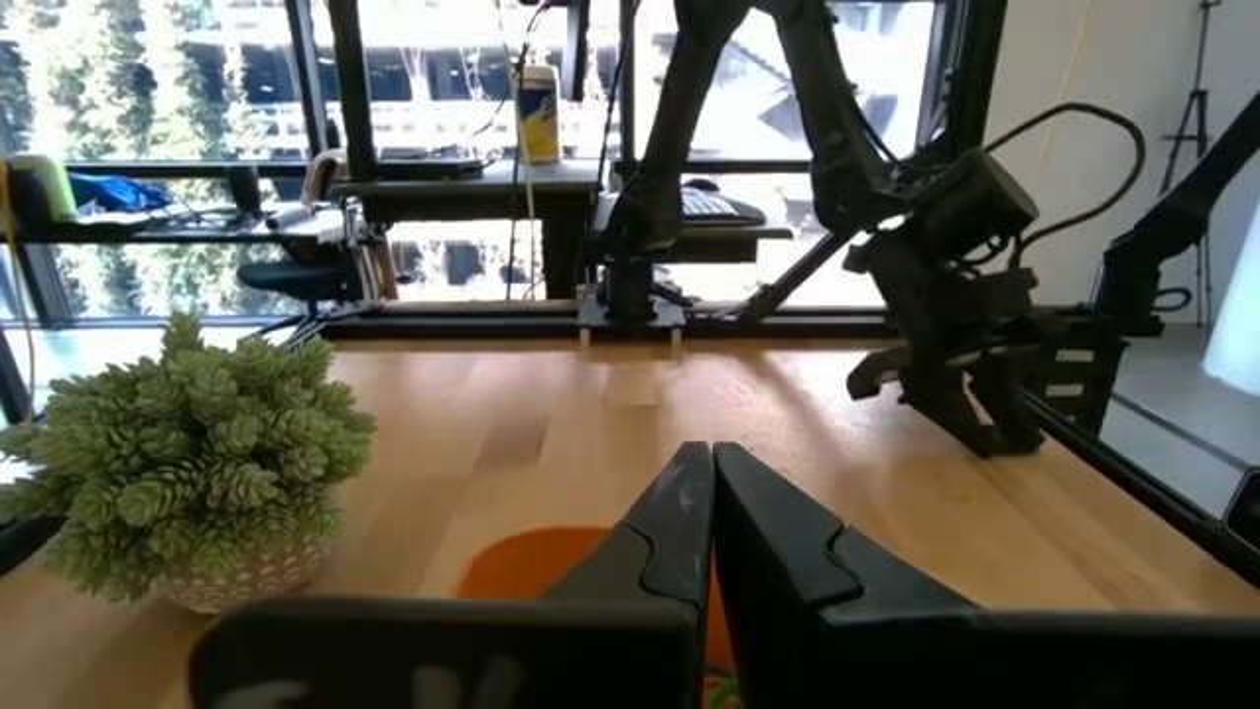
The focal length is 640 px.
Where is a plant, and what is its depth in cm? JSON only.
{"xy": [193, 446], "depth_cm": 28.2}
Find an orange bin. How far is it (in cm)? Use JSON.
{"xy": [514, 570], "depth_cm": 26.0}
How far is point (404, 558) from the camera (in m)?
0.376
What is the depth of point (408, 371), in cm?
66.3
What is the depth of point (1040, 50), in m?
2.808
